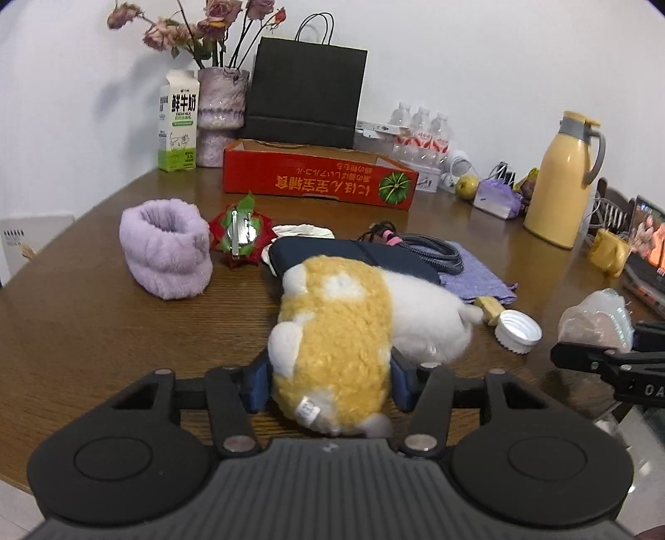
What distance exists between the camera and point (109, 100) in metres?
0.591

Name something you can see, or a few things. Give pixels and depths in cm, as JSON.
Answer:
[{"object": "yellow-and-white plush toy", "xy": [332, 315], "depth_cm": 13.0}, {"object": "wooden table", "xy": [104, 332], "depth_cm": 16.4}, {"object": "purple fluffy pouch", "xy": [166, 249], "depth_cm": 18.7}]

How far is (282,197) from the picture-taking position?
0.486 m

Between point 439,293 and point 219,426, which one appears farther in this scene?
point 439,293

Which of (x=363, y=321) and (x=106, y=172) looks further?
(x=106, y=172)

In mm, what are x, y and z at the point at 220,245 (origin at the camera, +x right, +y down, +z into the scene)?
(-97, -28, 260)

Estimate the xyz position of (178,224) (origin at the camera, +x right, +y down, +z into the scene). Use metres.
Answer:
(-0.117, -0.040, 0.216)

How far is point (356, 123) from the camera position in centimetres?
69.6

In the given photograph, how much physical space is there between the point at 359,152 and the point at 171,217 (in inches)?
22.12

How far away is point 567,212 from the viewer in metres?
0.534

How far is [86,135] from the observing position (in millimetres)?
617

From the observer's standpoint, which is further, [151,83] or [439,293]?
[151,83]

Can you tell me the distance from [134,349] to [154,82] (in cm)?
80.0

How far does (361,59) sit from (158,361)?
28.49 inches

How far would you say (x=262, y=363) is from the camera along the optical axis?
4.57 inches

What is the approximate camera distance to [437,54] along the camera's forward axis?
69.6 centimetres

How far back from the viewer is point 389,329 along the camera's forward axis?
0.140 metres
